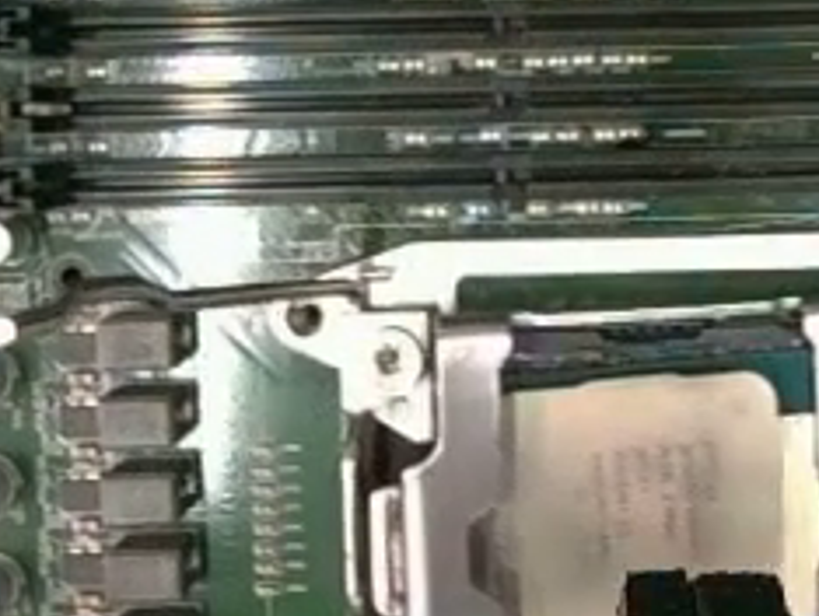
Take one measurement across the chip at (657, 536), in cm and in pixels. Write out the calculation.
True span ≈ 3.7 cm
Endpoints: (509, 544), (785, 531)
Apparent span = √((785 − 509)² + (544 − 531)²) = 276 px
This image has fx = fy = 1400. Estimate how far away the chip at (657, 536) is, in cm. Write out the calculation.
Distance from the camera = focal length × true span ÷ apparent span = 1400 × 3.7 ÷ 276 = 18.8 cm
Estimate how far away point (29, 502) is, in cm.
19.0
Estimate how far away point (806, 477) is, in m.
0.186
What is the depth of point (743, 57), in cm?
19.1
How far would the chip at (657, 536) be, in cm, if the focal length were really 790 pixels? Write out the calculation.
Distance from the camera = focal length × true span ÷ apparent span = 790 × 3.7 ÷ 276 = 10.6 cm
